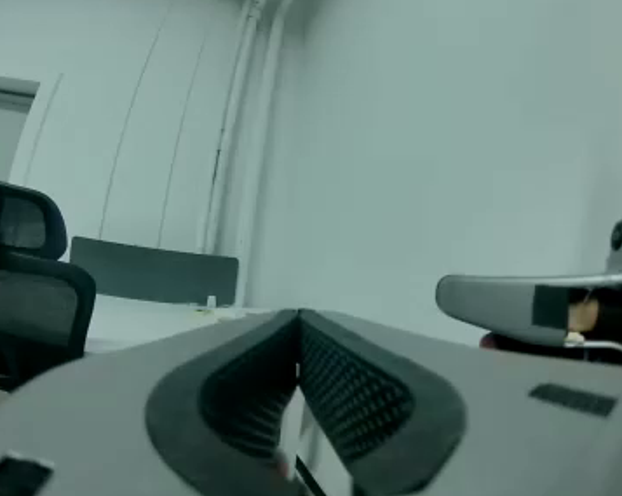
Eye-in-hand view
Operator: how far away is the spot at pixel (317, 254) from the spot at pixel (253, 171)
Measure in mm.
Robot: 558 mm
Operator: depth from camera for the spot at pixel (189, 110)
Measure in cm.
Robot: 119.1 cm
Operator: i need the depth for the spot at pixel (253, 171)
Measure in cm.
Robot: 130.6 cm
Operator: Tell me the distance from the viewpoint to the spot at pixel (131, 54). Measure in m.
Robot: 1.004 m
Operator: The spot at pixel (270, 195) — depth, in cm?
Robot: 144.5 cm
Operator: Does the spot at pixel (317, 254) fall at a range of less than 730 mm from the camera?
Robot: Nope
